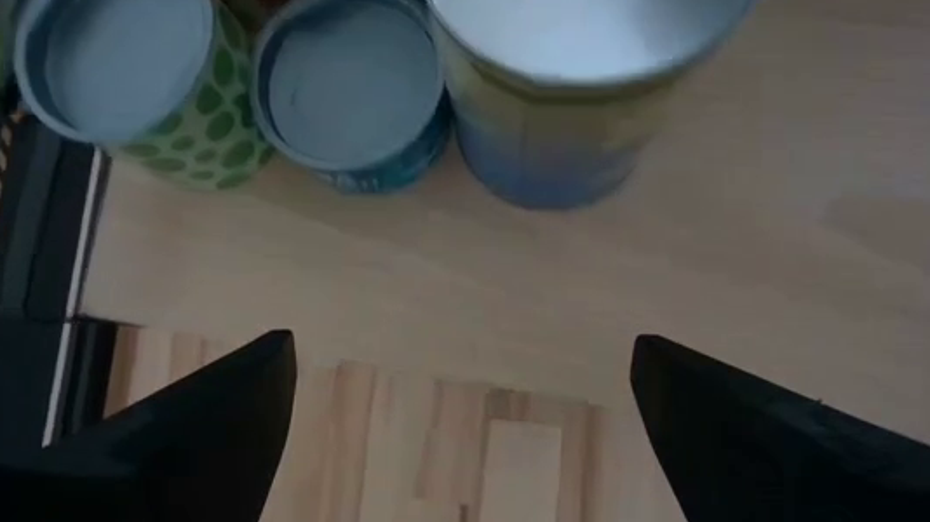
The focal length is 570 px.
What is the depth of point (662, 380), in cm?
9.7
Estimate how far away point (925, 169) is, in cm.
17.9
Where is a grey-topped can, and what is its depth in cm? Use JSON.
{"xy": [349, 105], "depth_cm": 18.3}
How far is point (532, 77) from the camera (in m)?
0.10
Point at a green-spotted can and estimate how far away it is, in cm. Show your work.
Position in the image: (133, 60)
Endpoints: (26, 8), (248, 95)
Size in the image = sqrt((248 - 26)^2 + (95 - 8)^2) = 238 px
Real size: about 7.1 cm
Distance from the camera = focal length * real size / size in the image = 570 * 7.1 / 238 = 17.0 cm
